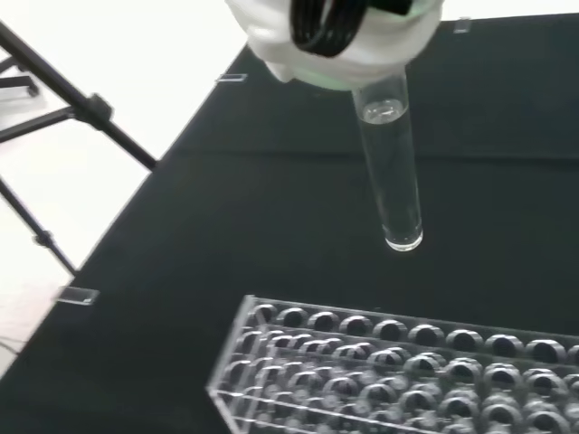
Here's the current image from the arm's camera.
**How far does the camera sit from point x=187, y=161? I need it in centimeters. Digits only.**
70

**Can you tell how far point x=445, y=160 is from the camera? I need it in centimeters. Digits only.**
61

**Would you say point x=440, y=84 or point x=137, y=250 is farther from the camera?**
point x=440, y=84

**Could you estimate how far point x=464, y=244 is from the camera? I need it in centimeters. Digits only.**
52

